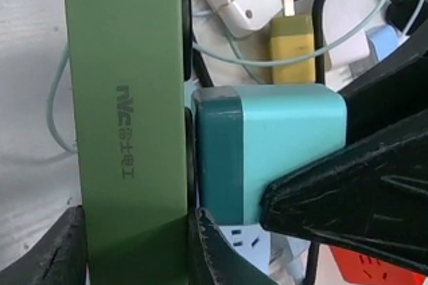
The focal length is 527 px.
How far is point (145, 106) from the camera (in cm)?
13.2
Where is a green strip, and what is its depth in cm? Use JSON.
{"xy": [123, 69], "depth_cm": 13.0}
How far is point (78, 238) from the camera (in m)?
0.122
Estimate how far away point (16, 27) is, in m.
0.249
